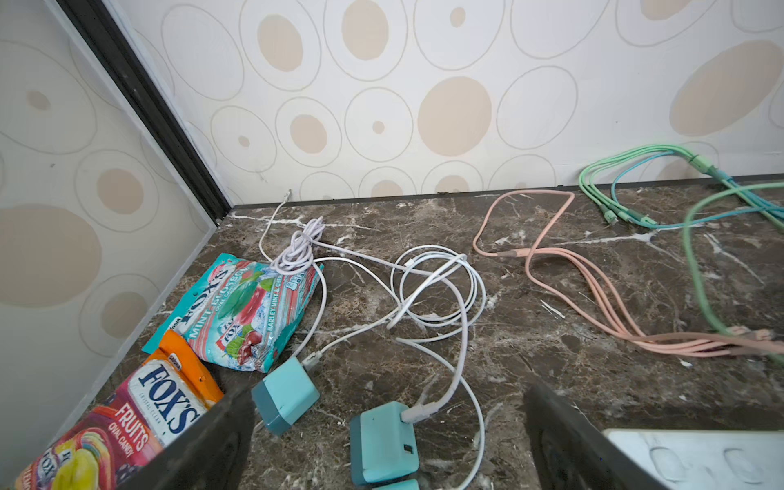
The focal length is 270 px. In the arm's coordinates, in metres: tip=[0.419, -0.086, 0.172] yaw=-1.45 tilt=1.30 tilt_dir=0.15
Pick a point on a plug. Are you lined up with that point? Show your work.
Plug: pixel (385, 456)
Where the gripper would land if lowered vertically: below the picture
Error right in the picture: about -0.013 m
Error up in the picture: about 0.014 m
Picture right, in the arm's axes = (cos(yaw), sin(yaw)) = (cos(-1.45), sin(-1.45)) = (0.121, -0.993)
Picture up, in the arm's axes = (-sin(yaw), cos(yaw)) = (0.993, 0.121)
Move = error right * picture right + error up * picture up = -0.013 * (0.121, -0.993) + 0.014 * (0.993, 0.121) = (0.012, 0.015) m
New position = tip + move = (0.419, -0.086) + (0.012, 0.015) = (0.431, -0.071) m
Length of the move = sqrt(0.012^2 + 0.015^2) = 0.019 m
Lined up (within 0.02 m)? 0.019 < 0.02, so yes
